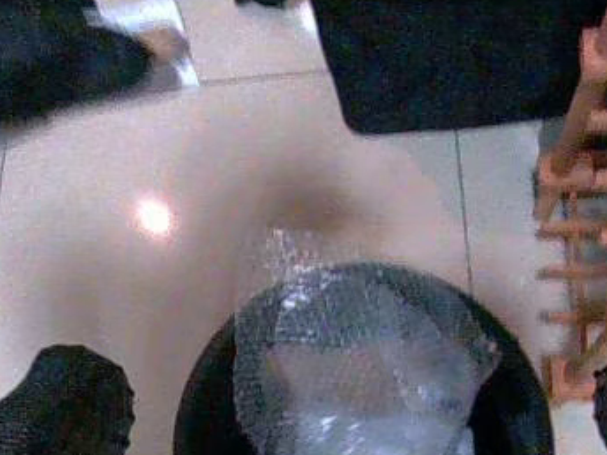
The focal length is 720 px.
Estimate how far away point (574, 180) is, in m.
0.633
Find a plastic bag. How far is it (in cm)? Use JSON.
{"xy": [364, 362], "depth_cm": 53.4}
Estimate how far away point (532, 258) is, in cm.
70.1
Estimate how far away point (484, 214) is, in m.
0.722
